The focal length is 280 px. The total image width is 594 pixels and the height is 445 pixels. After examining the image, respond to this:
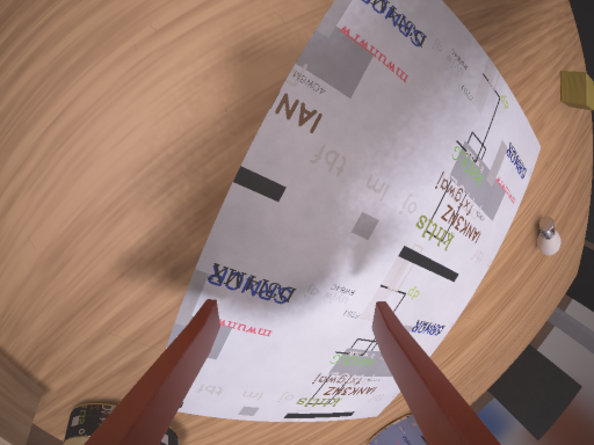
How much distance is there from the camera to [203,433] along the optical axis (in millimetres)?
158

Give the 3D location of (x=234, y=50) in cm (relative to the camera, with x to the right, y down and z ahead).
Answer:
(-2.4, -6.6, 9.1)

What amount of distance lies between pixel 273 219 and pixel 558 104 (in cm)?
29.5

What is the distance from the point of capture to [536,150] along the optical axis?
0.171 metres

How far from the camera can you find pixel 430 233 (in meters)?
0.153

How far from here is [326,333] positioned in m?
0.153

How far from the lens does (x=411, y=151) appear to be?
0.425 ft

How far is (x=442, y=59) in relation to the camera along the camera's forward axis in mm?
117

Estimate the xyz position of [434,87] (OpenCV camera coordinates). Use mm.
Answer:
(72, -71, 122)

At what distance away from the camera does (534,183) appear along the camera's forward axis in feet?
0.601

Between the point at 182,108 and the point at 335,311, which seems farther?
the point at 335,311

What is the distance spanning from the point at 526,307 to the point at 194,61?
16.85 inches

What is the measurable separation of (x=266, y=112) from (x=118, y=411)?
0.361ft

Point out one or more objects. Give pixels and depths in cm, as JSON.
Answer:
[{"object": "cube", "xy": [576, 89], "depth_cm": 14.6}, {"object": "bulb", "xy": [548, 236], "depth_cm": 19.1}]

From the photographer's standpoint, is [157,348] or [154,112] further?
[157,348]

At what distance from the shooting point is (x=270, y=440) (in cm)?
18.4

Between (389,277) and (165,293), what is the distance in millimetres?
120

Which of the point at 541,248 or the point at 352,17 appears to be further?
the point at 541,248
